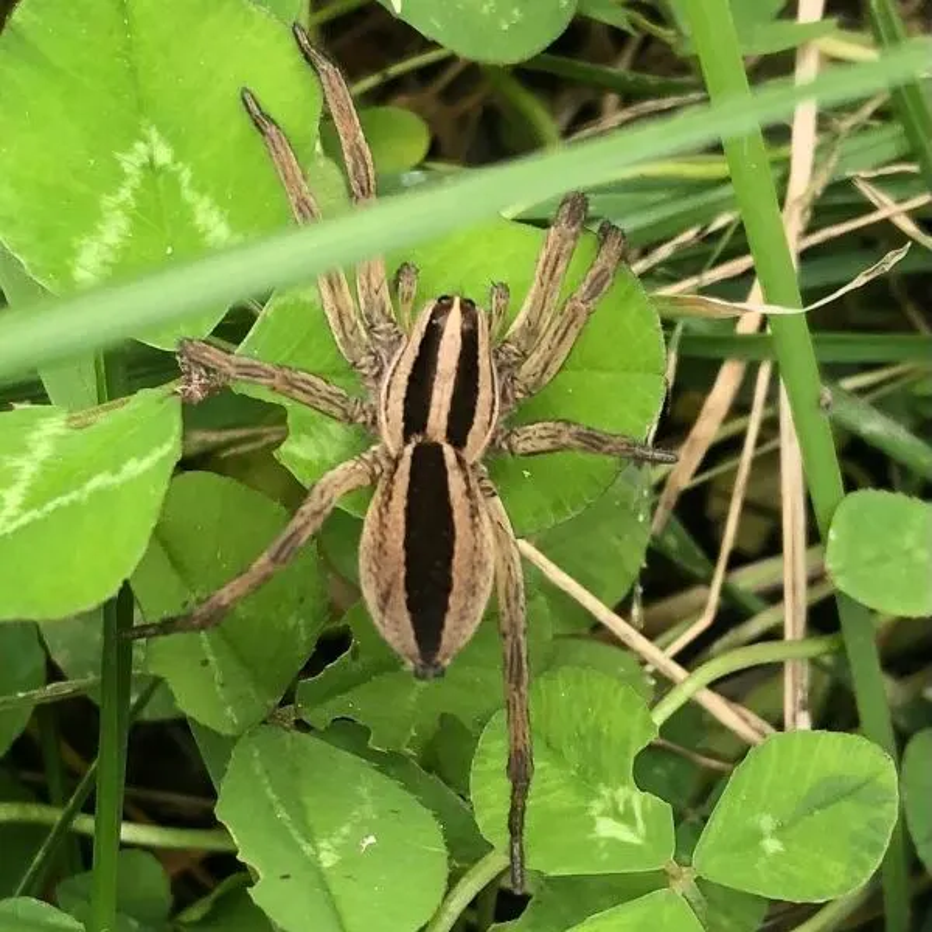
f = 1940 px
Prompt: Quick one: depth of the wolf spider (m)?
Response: ~0.088 metres.

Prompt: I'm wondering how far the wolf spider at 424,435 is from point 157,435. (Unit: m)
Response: ~0.012 metres.

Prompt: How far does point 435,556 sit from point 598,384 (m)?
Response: ~0.013 metres.

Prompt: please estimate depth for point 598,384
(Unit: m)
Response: ~0.091 metres.

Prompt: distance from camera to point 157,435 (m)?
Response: ~0.083 metres.

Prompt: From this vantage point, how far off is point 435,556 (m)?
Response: ~0.084 metres.

